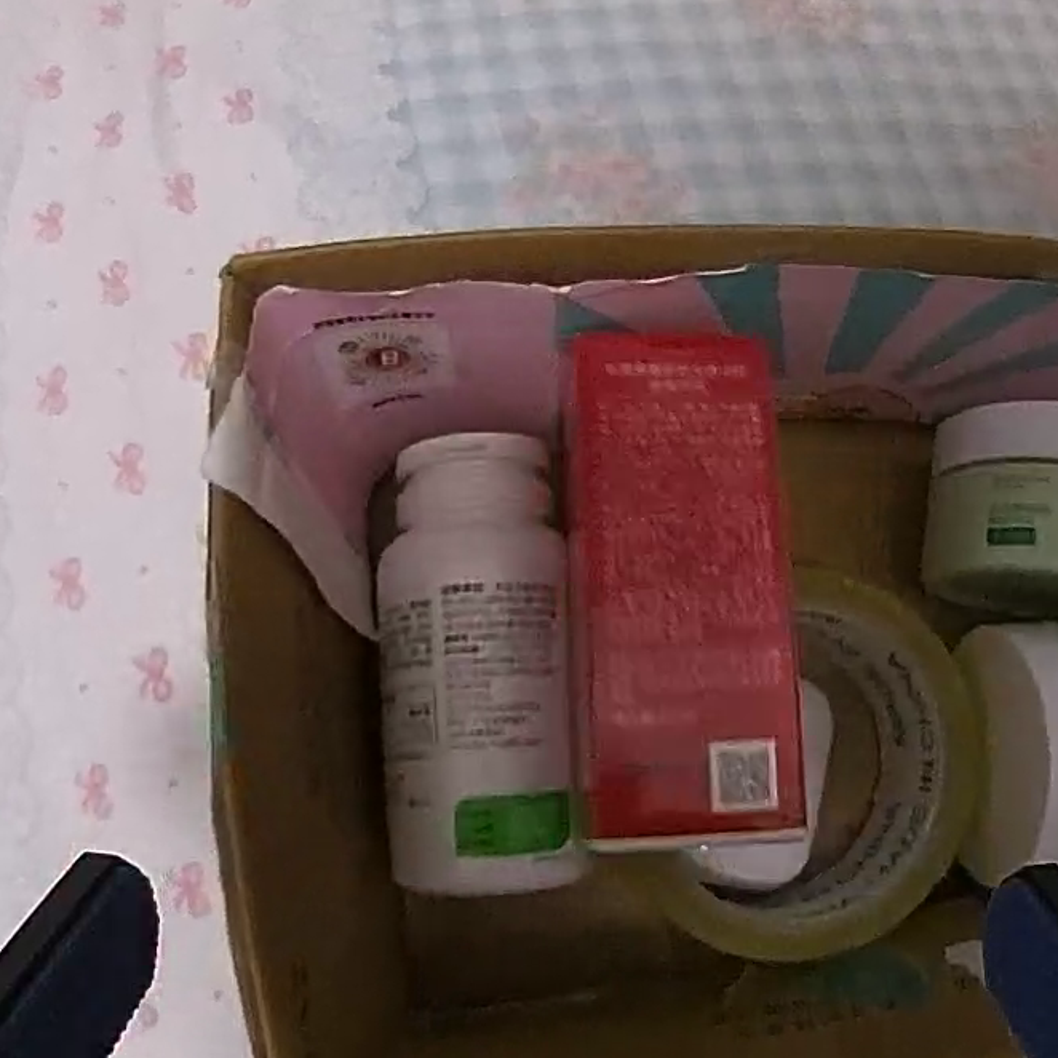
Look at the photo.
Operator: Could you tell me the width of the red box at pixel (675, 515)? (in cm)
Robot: Something like 4.2 centimeters.
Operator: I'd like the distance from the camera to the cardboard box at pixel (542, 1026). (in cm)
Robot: Its depth is about 21.6 centimeters.
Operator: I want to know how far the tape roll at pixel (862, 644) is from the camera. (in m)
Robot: Close to 0.242 meters.
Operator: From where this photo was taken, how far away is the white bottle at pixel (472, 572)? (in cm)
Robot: I'd say 22.2 centimeters.
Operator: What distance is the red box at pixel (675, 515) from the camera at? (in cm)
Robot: 19.0 centimeters from the camera.
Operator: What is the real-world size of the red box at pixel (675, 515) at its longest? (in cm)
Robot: It comes to about 10.1 centimeters.
